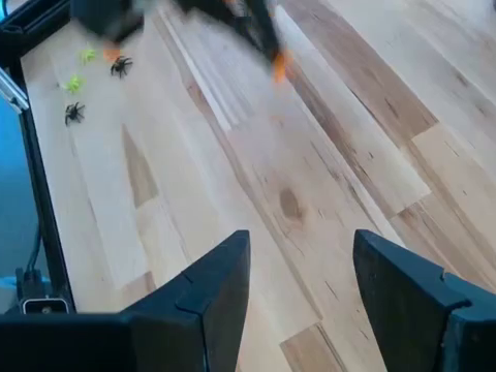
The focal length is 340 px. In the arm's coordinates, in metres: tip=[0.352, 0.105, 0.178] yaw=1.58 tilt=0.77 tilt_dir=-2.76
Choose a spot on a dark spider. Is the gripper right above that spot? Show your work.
Dark spider: pixel (122, 62)
Spot straight below the gripper: (363, 282)
Gap right in the image ≈ -0.289 m
Gap up in the image ≈ 0.287 m
Image right, in the arm's axes = (cos(yaw), sin(yaw)) = (cos(1.58), sin(1.58)) = (-0.009, 1.000)
Image up, in the arm's axes = (-sin(yaw), cos(yaw)) = (-1.000, -0.009)
Move = gap right × image right + gap up × image up = -0.289 × (-0.009, 1.000) + 0.287 × (-1.000, -0.009) = (-0.284, -0.292) m
Goal = tip + move = (0.352, 0.105) + (-0.284, -0.292) = (0.068, -0.187) m
Length of the move = √((-0.284)² + (-0.292)²) = 0.407 m
Lined up (within 0.02 m)? 0.407 ≥ 0.02, so no
